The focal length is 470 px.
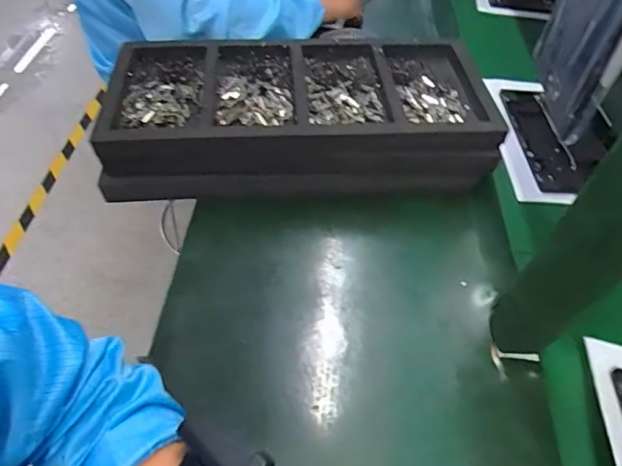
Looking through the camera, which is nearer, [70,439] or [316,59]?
[70,439]

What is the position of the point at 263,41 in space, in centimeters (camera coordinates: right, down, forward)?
(-7.3, -29.2, 71.5)

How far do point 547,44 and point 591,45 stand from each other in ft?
0.348

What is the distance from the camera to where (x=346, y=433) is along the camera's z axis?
43.0 cm

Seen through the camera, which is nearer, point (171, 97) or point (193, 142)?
point (193, 142)

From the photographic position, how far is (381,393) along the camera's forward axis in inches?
17.84

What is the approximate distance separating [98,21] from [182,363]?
89.5cm

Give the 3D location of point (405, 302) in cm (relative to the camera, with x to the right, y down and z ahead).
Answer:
(10.5, 7.8, 52.2)

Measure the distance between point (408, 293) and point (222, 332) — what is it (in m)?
0.209

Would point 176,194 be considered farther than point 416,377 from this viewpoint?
Yes

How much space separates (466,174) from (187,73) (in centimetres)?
42.8

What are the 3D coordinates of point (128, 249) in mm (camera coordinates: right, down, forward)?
(-638, 59, 1640)

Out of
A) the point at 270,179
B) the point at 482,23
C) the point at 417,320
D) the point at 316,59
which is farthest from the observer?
the point at 482,23

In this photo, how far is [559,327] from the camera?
0.434 meters

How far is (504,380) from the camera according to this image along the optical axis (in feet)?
1.513

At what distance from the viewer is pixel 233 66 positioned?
68.8 centimetres

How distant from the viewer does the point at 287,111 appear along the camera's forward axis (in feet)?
2.015

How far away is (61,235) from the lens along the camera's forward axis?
1.607m

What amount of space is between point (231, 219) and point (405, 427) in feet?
1.063

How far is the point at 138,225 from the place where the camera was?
1.642 metres

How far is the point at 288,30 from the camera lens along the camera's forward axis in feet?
2.697

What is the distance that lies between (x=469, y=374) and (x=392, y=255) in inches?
6.45

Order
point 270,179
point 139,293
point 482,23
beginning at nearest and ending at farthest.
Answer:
point 270,179
point 482,23
point 139,293
